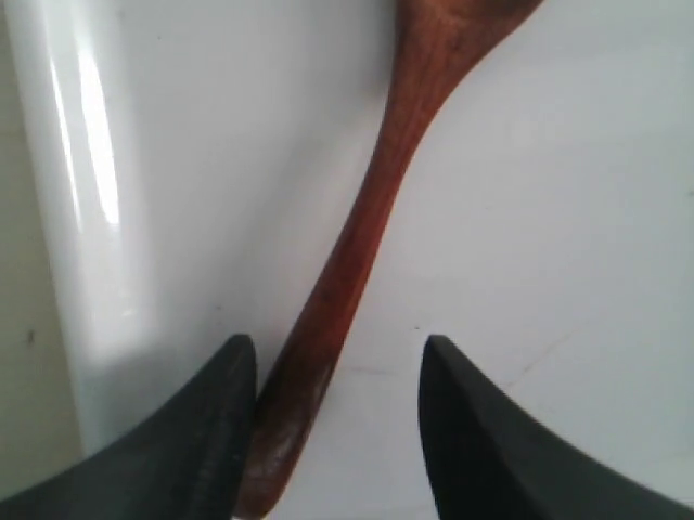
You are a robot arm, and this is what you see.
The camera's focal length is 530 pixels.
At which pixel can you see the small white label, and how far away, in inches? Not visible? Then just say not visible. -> not visible
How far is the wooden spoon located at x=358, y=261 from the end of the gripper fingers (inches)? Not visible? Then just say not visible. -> 1 inch
